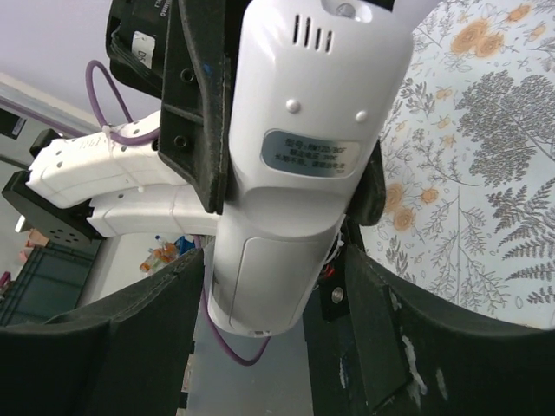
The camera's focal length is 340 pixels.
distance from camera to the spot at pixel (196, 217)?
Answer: 0.391 meters.
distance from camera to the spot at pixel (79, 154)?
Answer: 0.337 meters.
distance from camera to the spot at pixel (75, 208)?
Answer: 0.398 meters.
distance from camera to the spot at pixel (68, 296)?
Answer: 2.888 meters.
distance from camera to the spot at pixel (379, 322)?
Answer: 0.096 meters.
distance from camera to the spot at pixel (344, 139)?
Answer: 0.093 meters.
